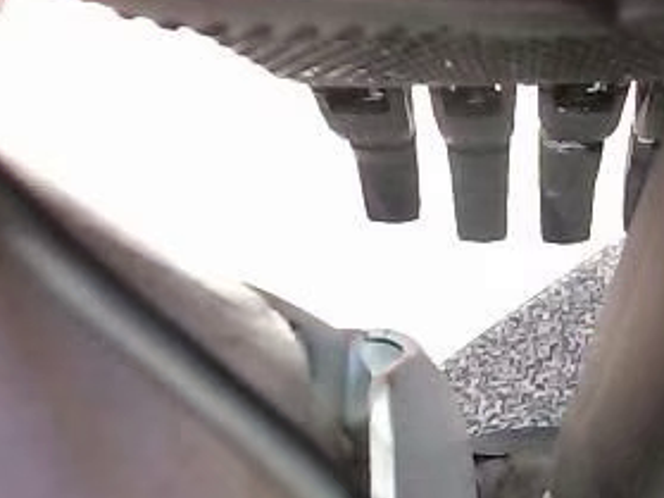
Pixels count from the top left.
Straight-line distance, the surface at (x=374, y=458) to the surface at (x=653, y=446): 6.7 centimeters.
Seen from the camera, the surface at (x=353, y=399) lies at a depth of 12.9 centimeters.
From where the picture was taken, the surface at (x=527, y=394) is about 42.2 centimeters away.
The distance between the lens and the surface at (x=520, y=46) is 7.2 centimeters.
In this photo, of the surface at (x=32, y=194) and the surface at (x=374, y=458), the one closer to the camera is the surface at (x=32, y=194).
